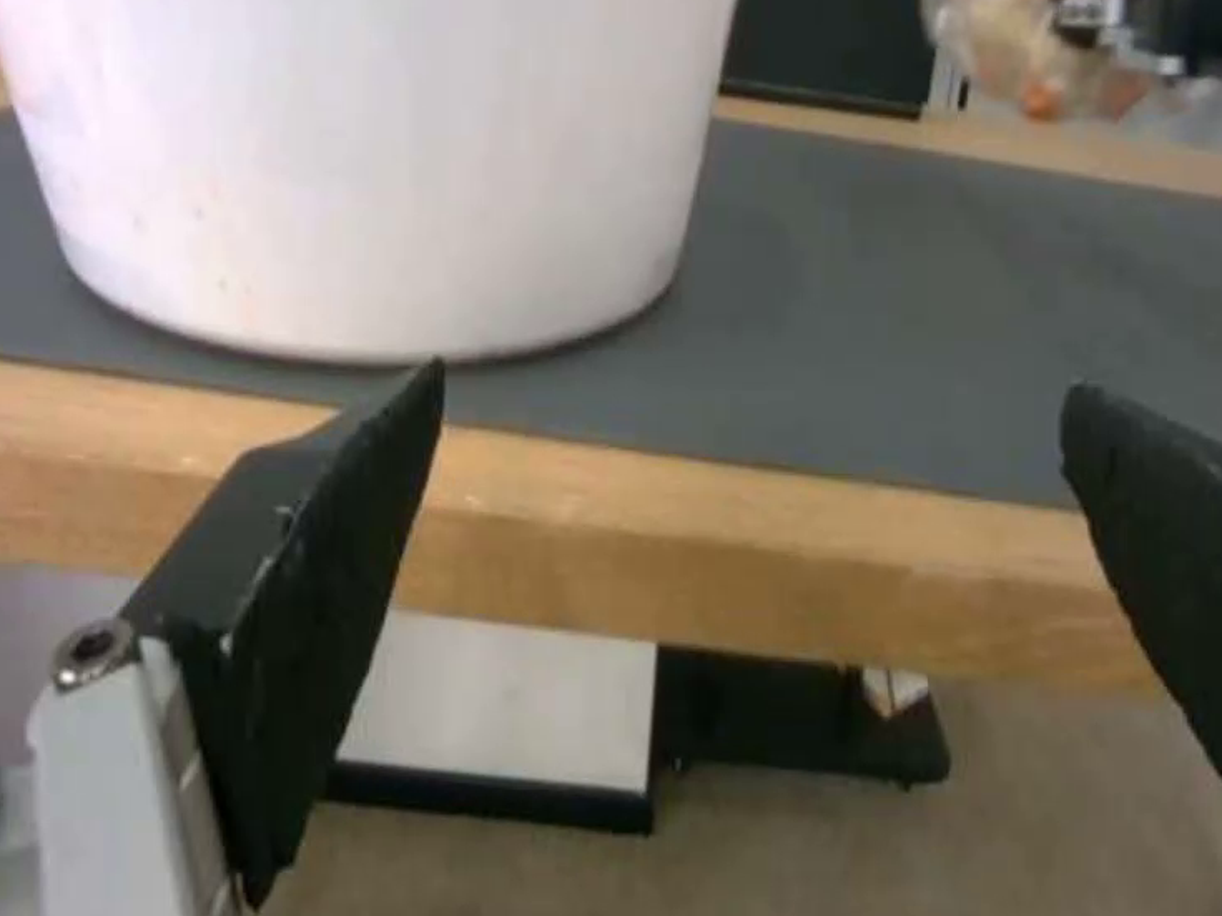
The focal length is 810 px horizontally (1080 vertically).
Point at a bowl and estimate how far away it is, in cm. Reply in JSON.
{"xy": [354, 90], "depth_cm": 18.0}
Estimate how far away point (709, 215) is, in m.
0.371
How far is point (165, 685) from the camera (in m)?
0.076
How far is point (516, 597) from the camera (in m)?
0.193
